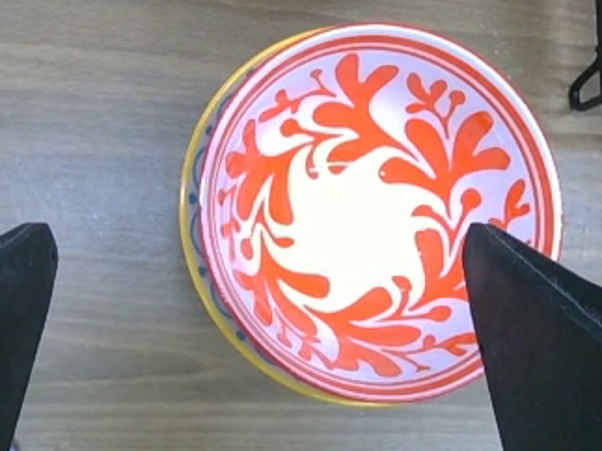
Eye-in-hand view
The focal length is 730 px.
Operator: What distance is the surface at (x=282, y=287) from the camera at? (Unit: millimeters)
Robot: 249
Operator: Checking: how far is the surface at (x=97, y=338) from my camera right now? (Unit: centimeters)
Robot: 28.2
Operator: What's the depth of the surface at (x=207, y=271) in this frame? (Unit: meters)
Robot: 0.211
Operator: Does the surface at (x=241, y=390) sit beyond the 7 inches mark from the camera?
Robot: yep
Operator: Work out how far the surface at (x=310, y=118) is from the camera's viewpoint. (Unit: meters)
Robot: 0.253
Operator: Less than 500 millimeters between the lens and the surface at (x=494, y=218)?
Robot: yep
